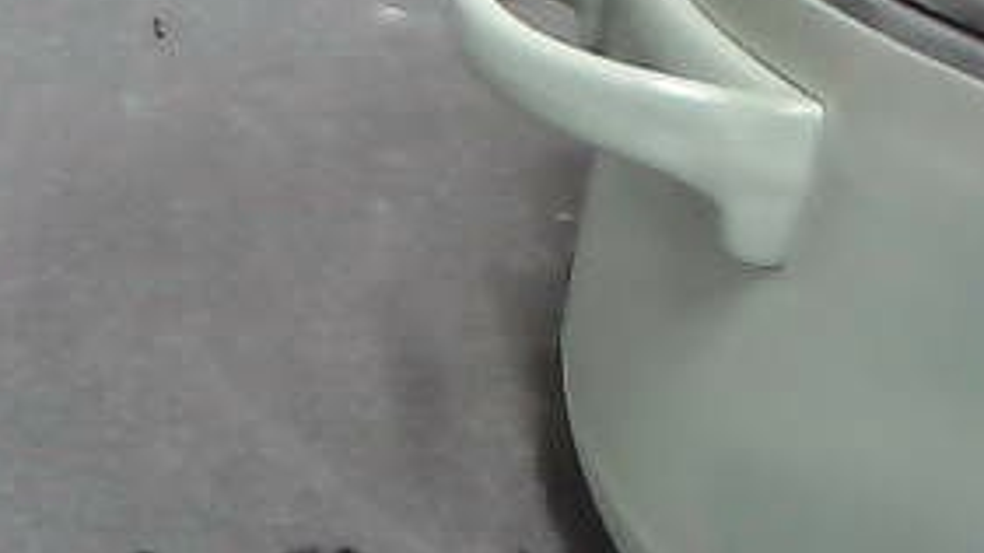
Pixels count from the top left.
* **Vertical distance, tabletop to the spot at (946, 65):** 13 cm
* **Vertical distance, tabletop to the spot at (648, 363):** 6 cm
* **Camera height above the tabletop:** 21 cm
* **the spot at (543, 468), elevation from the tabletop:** 0 cm
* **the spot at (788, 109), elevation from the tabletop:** 12 cm
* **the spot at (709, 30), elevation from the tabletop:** 12 cm
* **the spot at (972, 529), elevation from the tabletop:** 8 cm
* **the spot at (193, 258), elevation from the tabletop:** 0 cm
